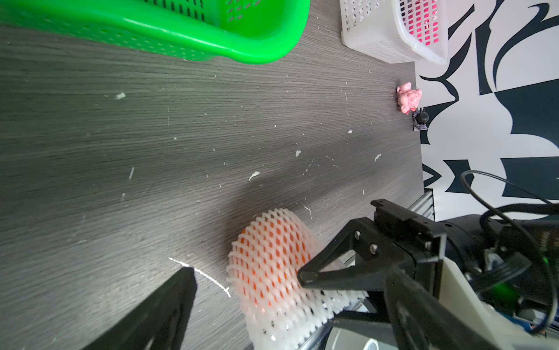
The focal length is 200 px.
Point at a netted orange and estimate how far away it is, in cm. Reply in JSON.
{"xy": [269, 260], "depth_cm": 16.5}
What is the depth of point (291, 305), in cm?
14.1
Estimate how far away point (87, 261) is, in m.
0.140
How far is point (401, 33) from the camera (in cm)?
25.5
